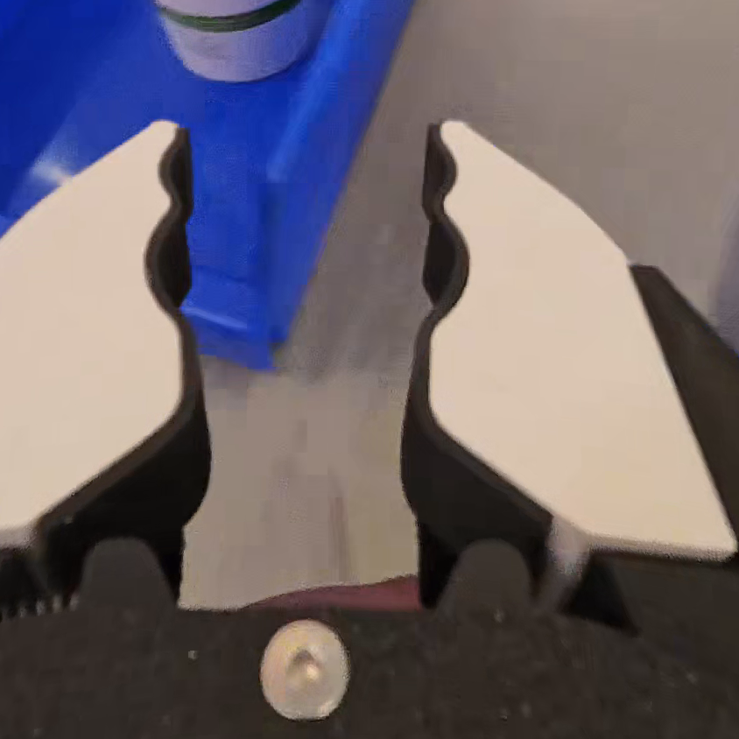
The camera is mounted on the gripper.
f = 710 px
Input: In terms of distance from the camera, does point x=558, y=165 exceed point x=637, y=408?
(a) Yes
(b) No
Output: a
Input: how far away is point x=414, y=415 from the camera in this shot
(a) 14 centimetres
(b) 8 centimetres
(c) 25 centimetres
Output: b
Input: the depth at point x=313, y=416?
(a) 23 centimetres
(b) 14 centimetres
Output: a
